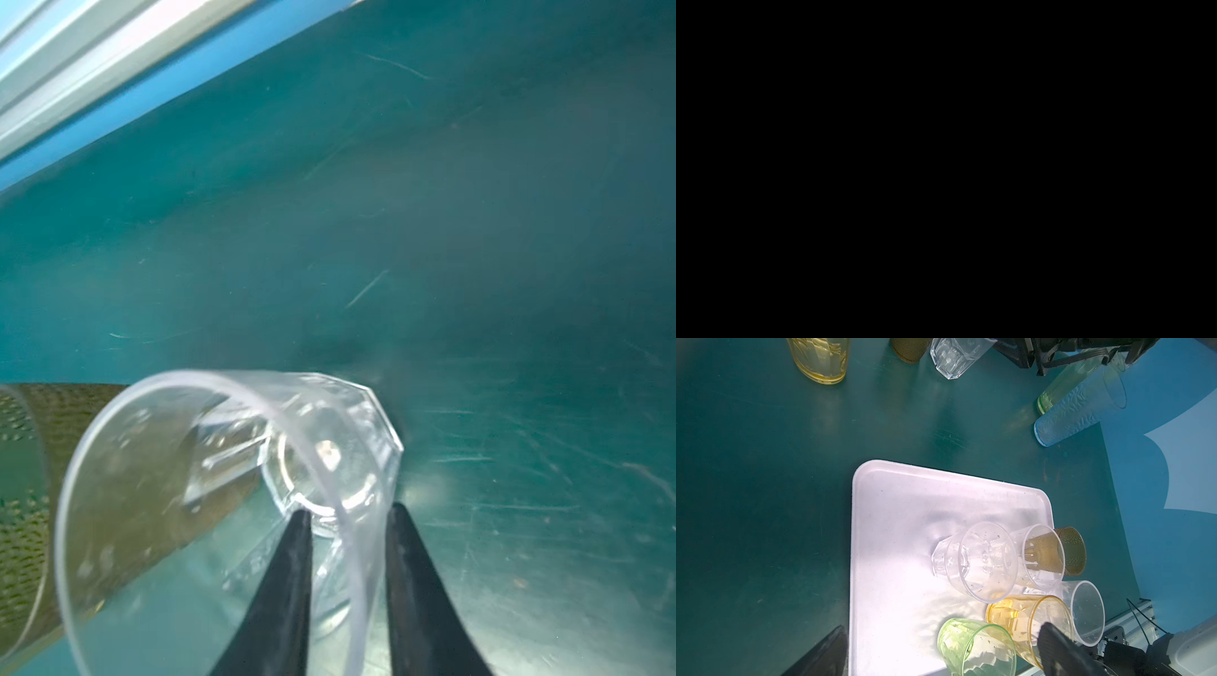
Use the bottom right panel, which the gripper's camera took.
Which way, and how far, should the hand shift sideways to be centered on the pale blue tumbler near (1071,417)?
Right: 0.254 meters
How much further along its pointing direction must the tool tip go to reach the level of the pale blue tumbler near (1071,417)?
Approx. 0.348 meters
